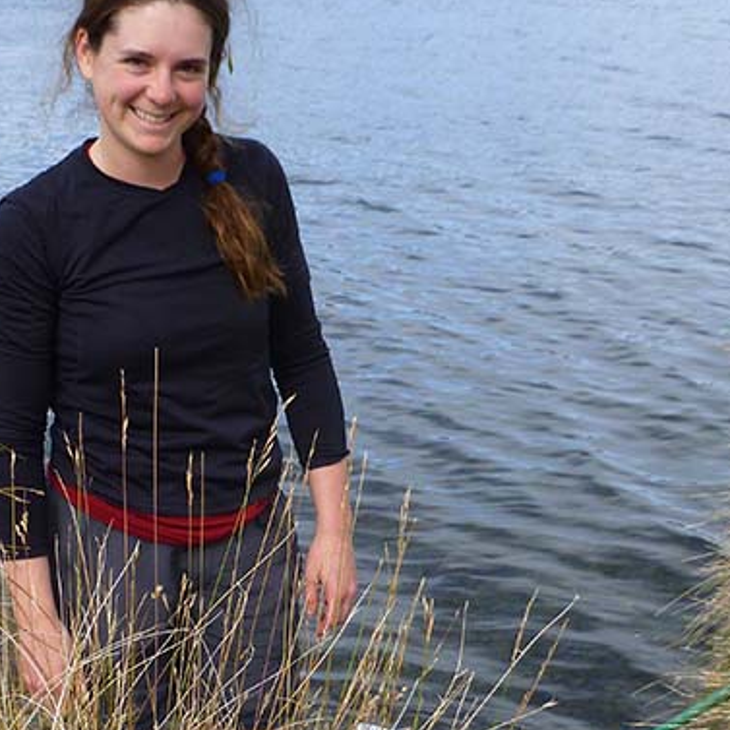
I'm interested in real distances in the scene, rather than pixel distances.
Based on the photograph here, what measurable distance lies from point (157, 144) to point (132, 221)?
0.50ft

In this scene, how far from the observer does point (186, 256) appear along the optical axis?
2845 millimetres

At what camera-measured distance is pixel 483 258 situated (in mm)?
12221

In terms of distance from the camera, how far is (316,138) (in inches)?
697

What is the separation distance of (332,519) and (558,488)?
14.7ft

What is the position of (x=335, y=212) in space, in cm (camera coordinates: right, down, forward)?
(-26, -135, 1387)

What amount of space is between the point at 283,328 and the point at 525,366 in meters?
6.39

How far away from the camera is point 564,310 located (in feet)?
35.1

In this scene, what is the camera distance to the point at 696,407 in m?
8.65

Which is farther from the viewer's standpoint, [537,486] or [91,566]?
[537,486]

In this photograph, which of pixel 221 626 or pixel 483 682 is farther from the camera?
pixel 483 682

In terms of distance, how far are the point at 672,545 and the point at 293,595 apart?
4036 mm

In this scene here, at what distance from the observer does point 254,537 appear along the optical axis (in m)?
3.02

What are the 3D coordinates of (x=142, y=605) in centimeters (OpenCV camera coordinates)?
(-42, 45, 288)

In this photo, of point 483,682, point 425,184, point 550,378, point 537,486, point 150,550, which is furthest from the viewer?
point 425,184

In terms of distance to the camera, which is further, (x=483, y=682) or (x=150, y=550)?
(x=483, y=682)

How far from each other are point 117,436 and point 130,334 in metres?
0.20

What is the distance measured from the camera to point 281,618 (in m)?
3.04

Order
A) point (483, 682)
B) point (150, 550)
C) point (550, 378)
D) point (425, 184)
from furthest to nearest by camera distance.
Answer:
1. point (425, 184)
2. point (550, 378)
3. point (483, 682)
4. point (150, 550)

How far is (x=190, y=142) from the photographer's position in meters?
2.92

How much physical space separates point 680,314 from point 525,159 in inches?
243

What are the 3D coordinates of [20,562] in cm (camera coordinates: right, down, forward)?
(-65, 37, 286)

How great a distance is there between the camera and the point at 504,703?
537cm
